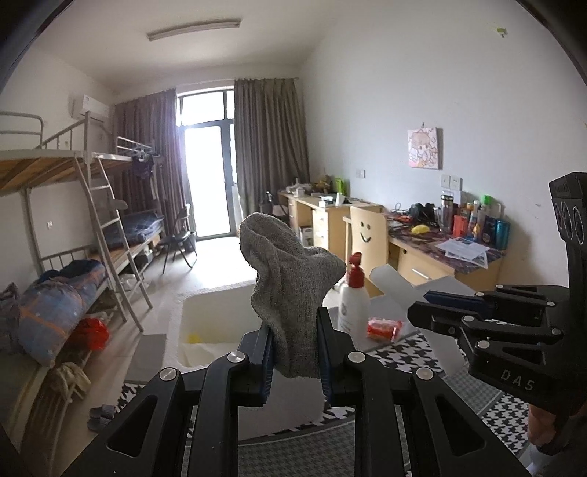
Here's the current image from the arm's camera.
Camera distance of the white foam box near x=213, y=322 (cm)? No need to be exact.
32 cm or so.
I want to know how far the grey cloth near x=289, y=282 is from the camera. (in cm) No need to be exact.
The depth is 11 cm.
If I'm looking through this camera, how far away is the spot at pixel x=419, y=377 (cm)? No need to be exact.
6 cm or so.
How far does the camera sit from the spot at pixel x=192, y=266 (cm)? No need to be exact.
Approximately 269 cm.
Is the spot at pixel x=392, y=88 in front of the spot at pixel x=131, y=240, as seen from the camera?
Yes
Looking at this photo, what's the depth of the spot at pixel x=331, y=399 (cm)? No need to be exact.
Roughly 6 cm.
